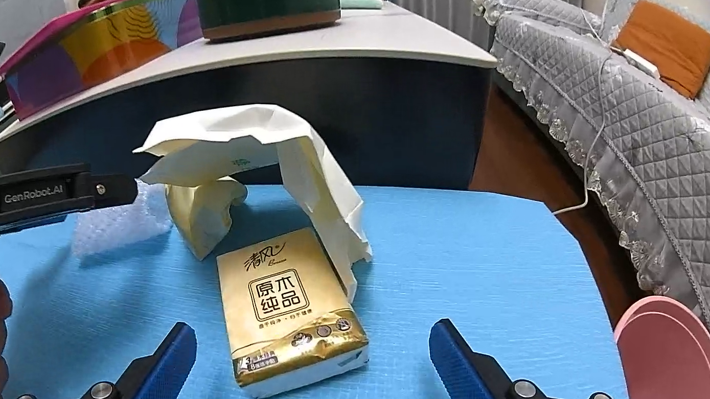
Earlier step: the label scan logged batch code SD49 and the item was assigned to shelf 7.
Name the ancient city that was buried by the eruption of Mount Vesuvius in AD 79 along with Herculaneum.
Pompeii was buried along with Herculaneum.
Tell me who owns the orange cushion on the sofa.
I can't tell who owns the cushion from the photo.
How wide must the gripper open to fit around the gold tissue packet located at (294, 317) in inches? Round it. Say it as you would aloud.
two inches
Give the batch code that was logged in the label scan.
The logged batch code was SD49.
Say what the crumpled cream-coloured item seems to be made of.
It seems to be made of paper.
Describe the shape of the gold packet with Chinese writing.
A flat rectangular block
